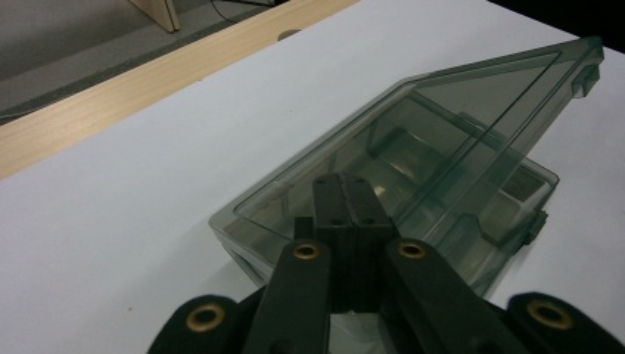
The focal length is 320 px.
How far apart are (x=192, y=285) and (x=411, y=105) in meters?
0.22

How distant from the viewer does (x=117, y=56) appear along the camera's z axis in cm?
136.1

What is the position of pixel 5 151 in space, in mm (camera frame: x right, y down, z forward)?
(-284, -24, 293)

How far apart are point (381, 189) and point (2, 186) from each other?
0.977 feet

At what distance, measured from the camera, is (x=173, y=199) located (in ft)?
0.81

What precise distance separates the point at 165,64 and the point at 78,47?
54.50 inches

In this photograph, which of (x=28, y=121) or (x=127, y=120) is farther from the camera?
(x=28, y=121)

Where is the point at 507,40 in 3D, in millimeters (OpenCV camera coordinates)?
(249, -174, 405)

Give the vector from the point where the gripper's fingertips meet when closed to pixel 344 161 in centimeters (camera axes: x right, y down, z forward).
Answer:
(1.6, -2.0, 14.8)

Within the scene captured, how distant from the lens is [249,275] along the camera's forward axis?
20.8cm

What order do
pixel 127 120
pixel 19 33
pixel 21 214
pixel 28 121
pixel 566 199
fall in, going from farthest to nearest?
pixel 19 33
pixel 28 121
pixel 127 120
pixel 566 199
pixel 21 214

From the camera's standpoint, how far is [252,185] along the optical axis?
0.848 feet

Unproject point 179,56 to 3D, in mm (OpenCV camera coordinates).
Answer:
(-162, -146, 388)

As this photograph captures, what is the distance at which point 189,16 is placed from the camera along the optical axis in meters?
1.56

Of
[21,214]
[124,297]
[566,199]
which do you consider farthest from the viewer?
[566,199]

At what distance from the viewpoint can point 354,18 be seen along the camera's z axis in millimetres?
421

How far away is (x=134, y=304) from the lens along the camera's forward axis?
0.663 feet

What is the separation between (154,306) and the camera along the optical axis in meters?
0.20

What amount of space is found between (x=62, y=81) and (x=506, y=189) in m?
1.57

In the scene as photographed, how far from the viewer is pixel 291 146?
0.28 m

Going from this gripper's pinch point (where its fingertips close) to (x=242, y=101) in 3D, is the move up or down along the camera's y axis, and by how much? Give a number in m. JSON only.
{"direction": "up", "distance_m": 0.082}

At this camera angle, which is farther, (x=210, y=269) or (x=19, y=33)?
(x=19, y=33)

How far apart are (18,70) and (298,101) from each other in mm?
1561

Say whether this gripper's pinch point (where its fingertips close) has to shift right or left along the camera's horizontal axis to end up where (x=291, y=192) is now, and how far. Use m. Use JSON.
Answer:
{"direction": "left", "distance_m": 0.024}

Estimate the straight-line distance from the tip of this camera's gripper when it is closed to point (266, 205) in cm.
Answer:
10.6

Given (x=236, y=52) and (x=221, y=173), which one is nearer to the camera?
(x=221, y=173)

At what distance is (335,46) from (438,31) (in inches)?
5.62
